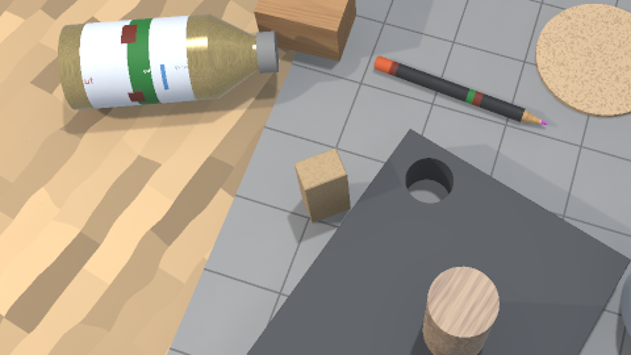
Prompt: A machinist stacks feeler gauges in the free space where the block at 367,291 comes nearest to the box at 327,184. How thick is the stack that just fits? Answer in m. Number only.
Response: 0.010

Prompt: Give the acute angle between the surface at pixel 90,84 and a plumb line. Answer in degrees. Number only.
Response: 34

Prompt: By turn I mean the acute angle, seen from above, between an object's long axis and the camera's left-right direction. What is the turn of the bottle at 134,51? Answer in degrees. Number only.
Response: 3

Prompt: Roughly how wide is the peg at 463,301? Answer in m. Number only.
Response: 0.039

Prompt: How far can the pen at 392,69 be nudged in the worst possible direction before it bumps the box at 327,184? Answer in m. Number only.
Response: 0.094

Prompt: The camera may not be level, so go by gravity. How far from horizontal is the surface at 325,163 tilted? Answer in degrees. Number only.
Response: 0

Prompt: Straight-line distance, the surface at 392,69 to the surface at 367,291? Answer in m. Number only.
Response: 0.180

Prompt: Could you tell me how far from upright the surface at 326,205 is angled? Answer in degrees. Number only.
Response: 0

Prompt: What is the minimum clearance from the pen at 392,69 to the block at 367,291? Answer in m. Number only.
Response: 0.051

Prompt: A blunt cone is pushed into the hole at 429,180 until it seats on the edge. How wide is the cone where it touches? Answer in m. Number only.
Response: 0.033

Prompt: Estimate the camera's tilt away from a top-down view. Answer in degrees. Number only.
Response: 23

